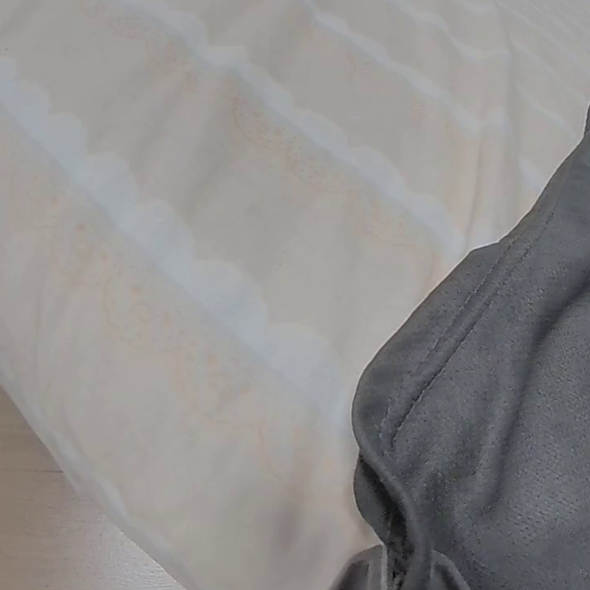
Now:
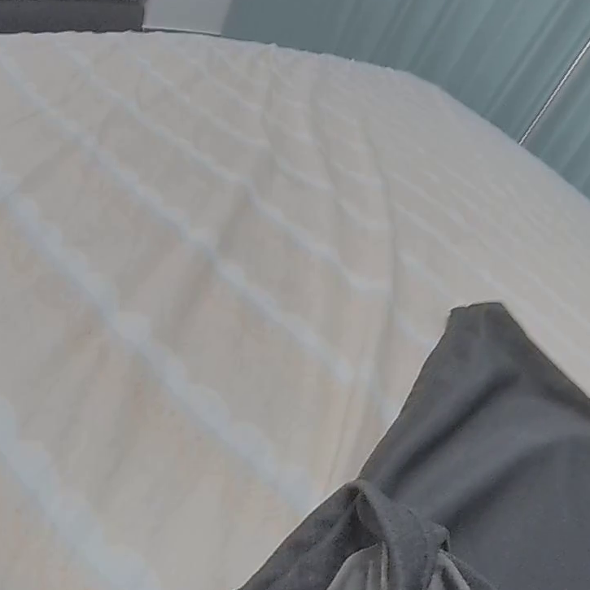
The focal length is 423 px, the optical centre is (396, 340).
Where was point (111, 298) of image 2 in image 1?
[197, 31]
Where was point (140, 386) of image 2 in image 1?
[238, 104]
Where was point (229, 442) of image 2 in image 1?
[348, 163]
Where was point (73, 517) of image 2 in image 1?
[153, 228]
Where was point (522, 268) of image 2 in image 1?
out of view
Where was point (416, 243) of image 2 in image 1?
[523, 34]
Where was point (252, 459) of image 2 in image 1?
[377, 183]
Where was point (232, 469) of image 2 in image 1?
[354, 190]
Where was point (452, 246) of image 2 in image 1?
[561, 45]
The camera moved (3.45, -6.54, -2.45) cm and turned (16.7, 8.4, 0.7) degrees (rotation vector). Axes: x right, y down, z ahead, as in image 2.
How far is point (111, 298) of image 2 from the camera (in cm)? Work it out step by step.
Match in image 1: (197, 31)
Lens distortion: too large to triangulate
Estimated depth ≈ 19.2 cm
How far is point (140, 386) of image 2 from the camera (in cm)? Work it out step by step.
Match in image 1: (238, 104)
Lens distortion: too large to triangulate
Estimated depth ≈ 17.4 cm
